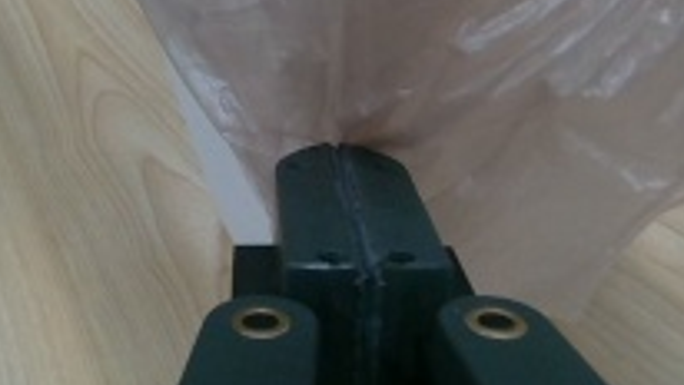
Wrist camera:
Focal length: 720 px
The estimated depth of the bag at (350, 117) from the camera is 11 cm.
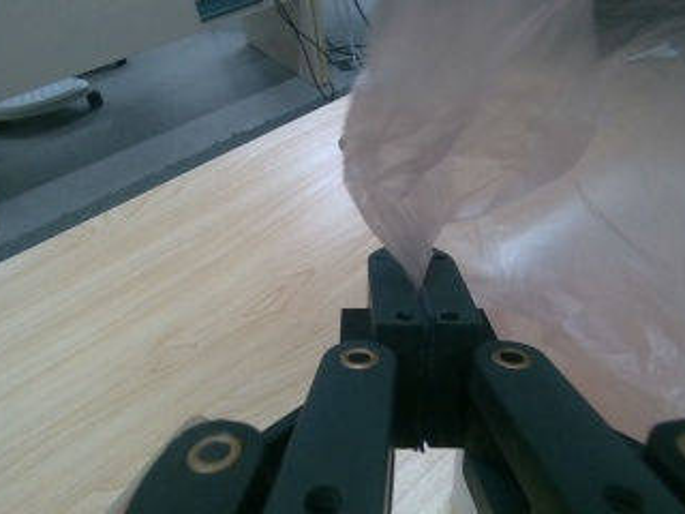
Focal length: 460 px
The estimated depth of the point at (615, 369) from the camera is 28 cm.
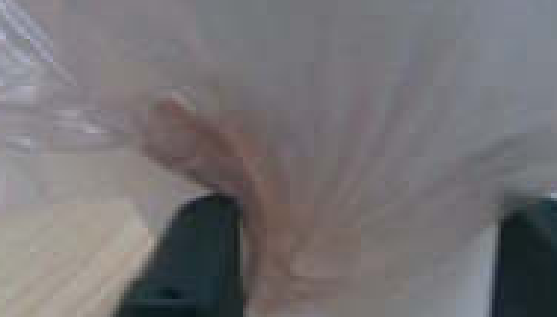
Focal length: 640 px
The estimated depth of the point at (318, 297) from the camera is 11 cm.
